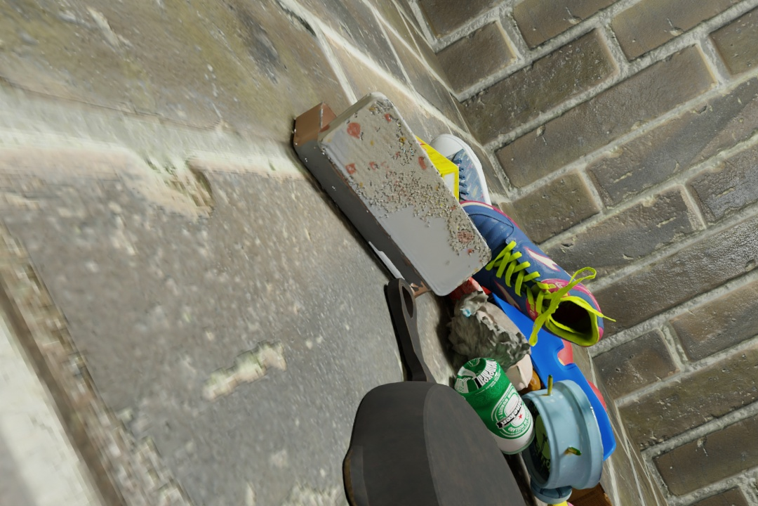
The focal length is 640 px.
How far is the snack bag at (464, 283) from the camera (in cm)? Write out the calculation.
Endpoints: (463, 223), (463, 296)
Real size ≈ 9.0 cm
Apparent size = 296 - 223 = 73 px
Depth = focal length * real size / apparent size = 640 * 9.0 / 73 = 78.9 cm
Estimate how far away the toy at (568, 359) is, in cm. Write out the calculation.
Endpoints: (555, 354), (606, 407)
Real size ≈ 12.4 cm
Apparent size = sqrt((606 - 555)^2 + (407 - 354)^2) = 74 px
Depth = focal length * real size / apparent size = 640 * 12.4 / 74 = 107.2 cm
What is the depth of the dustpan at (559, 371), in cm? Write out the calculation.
Endpoints: (511, 305), (605, 459)
Real size ≈ 25.6 cm
Apparent size = sqrt((605 - 511)^2 + (459 - 305)^2) = 180 px
Depth = focal length * real size / apparent size = 640 * 25.6 / 180 = 91.0 cm
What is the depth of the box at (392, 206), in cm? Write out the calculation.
Endpoints: (321, 102), (453, 288)
Real size ≈ 22.2 cm
Apparent size = sqrt((453 - 321)^2 + (288 - 102)^2) = 228 px
Depth = focal length * real size / apparent size = 640 * 22.2 / 228 = 62.3 cm
